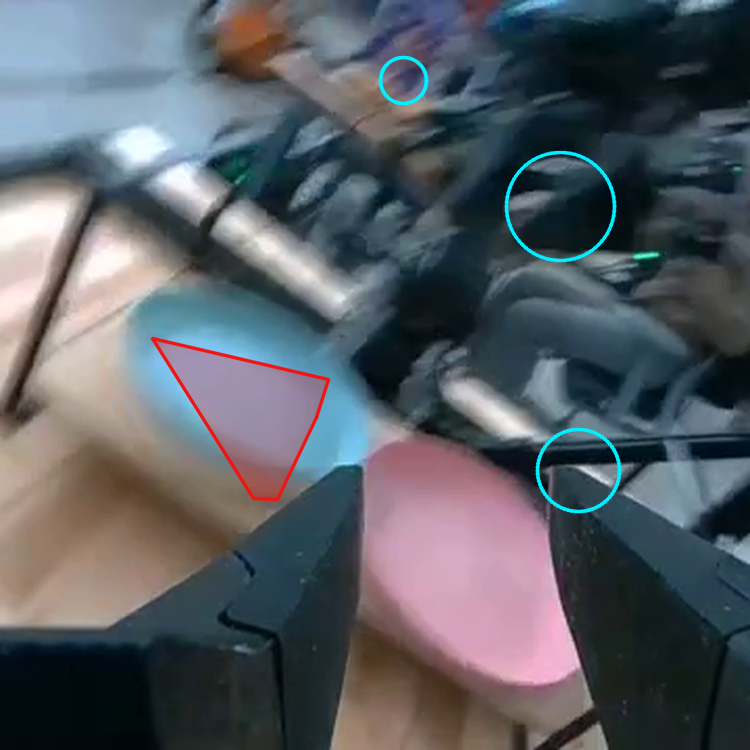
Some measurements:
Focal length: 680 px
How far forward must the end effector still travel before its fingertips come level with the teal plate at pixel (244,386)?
roughly 14.1 inches
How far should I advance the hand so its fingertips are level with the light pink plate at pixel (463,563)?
roughly 12.4 inches
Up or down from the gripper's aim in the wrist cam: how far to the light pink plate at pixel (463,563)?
down 9.2 inches
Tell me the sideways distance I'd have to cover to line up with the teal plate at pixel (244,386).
left 5.0 inches
